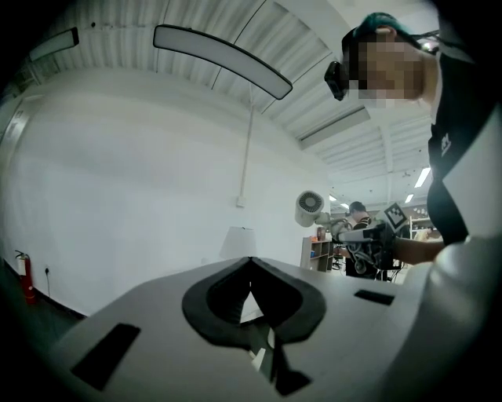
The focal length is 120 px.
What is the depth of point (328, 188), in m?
2.223
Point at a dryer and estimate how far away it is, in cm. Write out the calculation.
Pixel: (311, 208)
Opposite edges: (295, 202), (319, 214)
Size in pixels = √((319 − 295)² + (214 − 202)²) = 27 px
Real size ≈ 7.1 cm
Depth = focal length × real size ÷ size in pixels = 120 × 7.1 ÷ 27 = 31.6 cm
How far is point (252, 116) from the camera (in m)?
1.393
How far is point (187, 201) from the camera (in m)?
0.869
